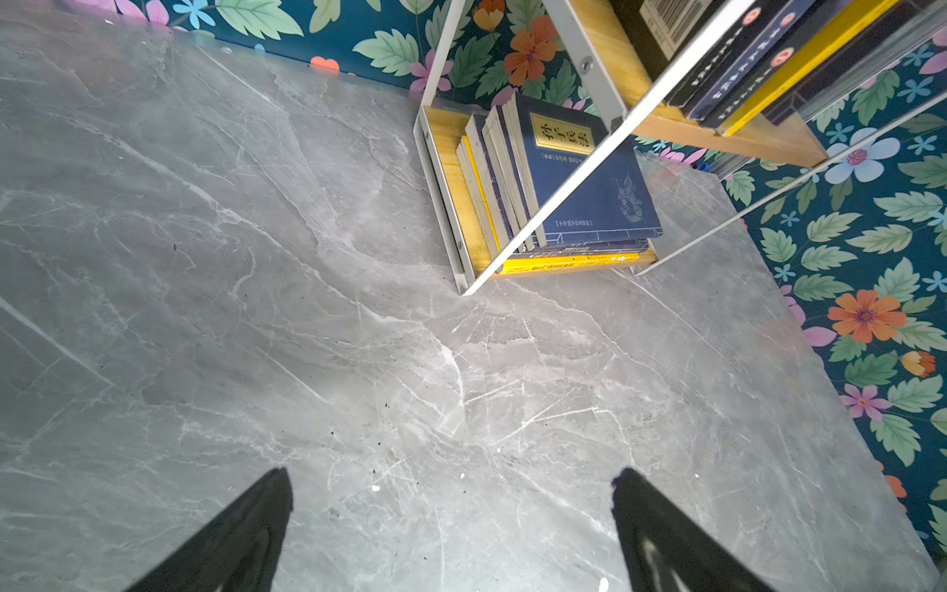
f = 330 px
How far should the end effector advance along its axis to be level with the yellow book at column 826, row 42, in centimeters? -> 12.9 cm.
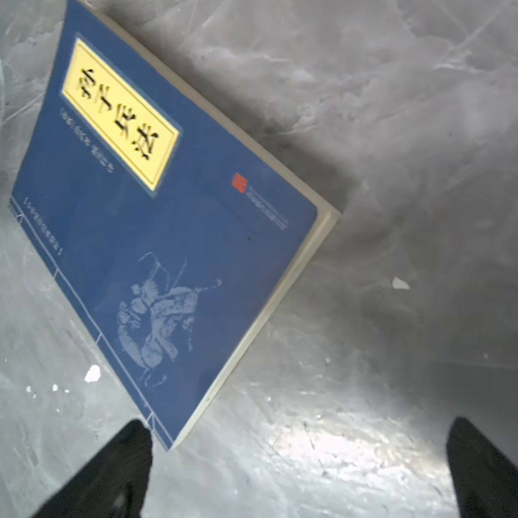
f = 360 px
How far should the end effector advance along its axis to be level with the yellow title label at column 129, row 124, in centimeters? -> 12.1 cm.
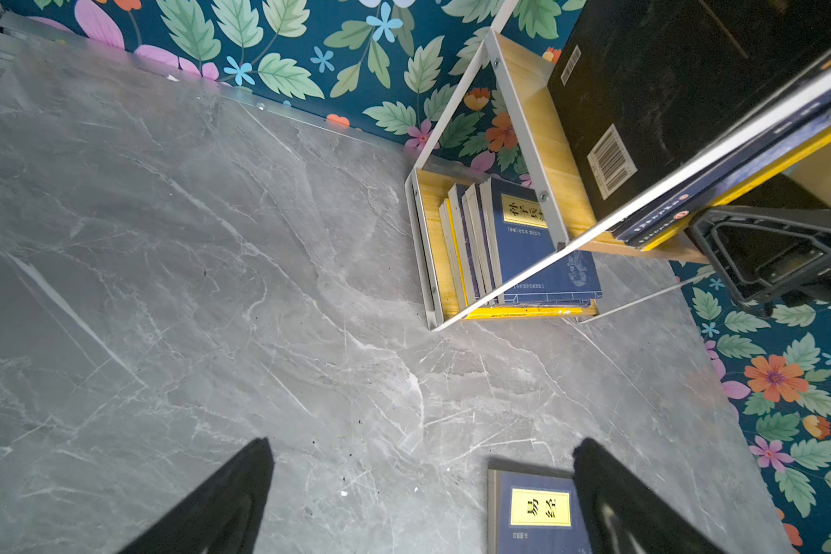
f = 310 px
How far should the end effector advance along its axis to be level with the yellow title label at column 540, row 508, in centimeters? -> 13.6 cm.
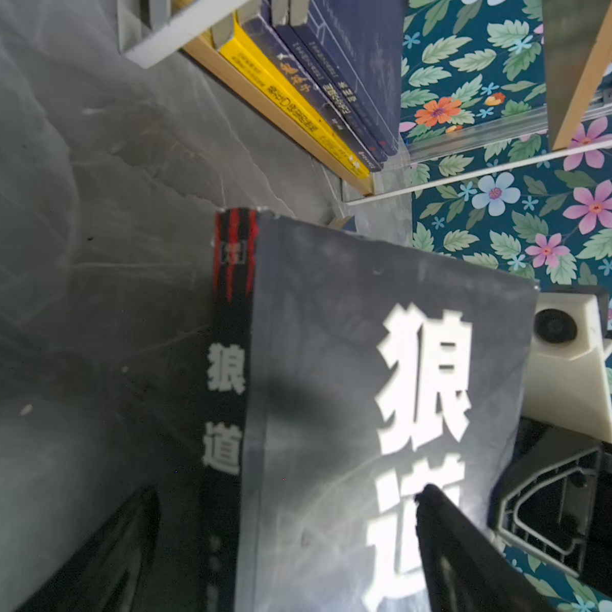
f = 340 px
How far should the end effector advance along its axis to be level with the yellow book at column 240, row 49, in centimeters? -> 13.9 cm.
